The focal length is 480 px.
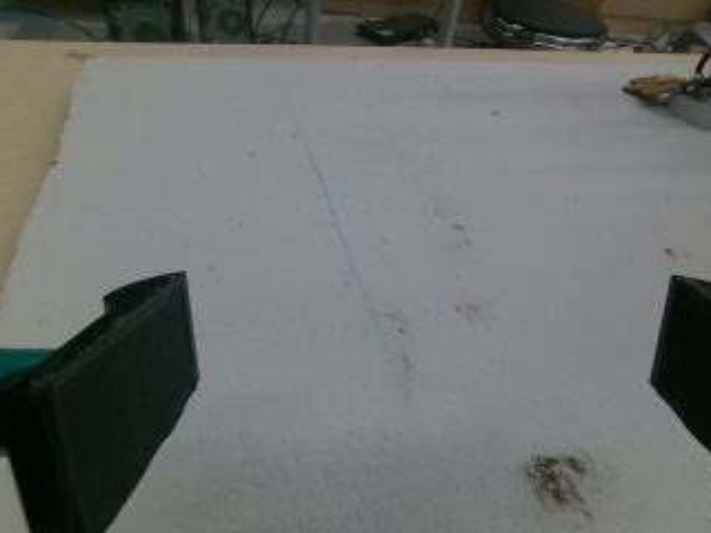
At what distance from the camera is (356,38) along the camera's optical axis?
7.155ft

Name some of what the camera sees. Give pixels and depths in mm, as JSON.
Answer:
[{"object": "brown tag", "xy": [672, 85], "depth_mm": 383}]

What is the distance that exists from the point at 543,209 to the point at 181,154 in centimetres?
20.3

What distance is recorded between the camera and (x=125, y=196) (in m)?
0.239

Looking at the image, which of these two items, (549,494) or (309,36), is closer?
(549,494)

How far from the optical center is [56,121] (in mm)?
314

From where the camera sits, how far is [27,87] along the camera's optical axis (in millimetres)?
342

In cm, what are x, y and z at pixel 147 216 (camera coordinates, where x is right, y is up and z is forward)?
(-9.7, 2.3, 23.0)

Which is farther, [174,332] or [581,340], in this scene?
[581,340]

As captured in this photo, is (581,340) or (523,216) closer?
(581,340)

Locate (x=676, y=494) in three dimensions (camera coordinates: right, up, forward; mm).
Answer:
(108, -77, 156)

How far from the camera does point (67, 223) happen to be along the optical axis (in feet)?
0.729

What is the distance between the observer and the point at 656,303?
0.725ft

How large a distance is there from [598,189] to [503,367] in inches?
6.27

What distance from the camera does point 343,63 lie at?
1.250ft

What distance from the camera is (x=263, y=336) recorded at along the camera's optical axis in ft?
0.616

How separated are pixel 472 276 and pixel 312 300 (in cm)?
7.5

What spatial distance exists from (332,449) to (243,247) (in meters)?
0.103
